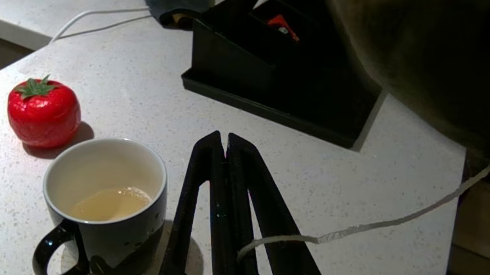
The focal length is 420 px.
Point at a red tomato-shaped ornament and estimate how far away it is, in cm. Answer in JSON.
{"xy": [43, 104], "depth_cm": 43.5}
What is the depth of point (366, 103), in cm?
55.2
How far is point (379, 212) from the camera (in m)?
0.422
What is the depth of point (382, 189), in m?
0.446
